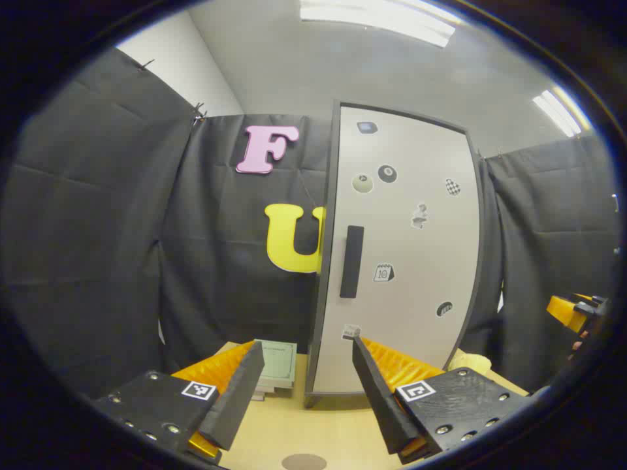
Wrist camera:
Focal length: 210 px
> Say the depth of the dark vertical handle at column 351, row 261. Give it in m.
About 0.356 m from the camera.
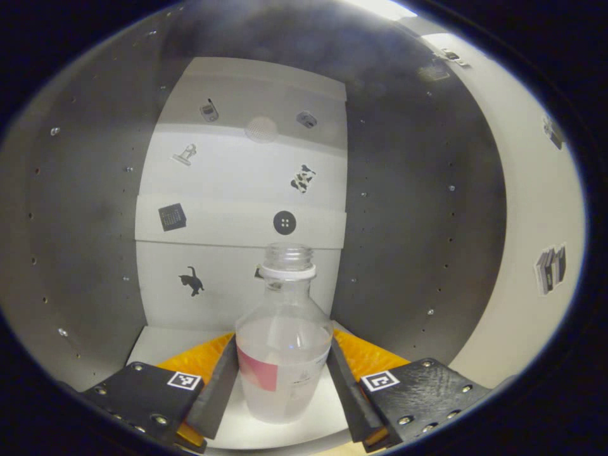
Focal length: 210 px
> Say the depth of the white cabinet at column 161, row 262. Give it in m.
About 0.244 m from the camera.
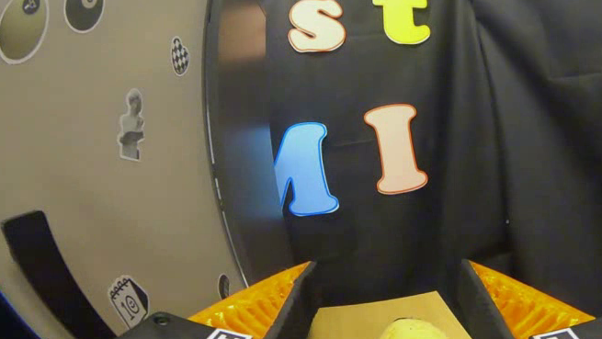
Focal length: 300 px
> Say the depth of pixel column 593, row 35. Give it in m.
About 0.137 m from the camera.
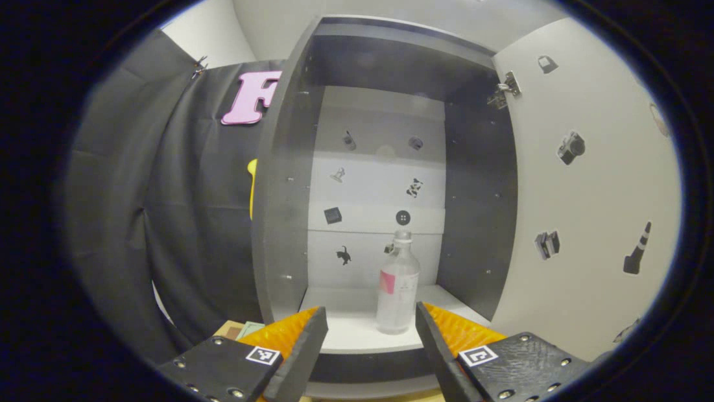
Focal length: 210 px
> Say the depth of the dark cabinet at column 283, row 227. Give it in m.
About 0.268 m from the camera.
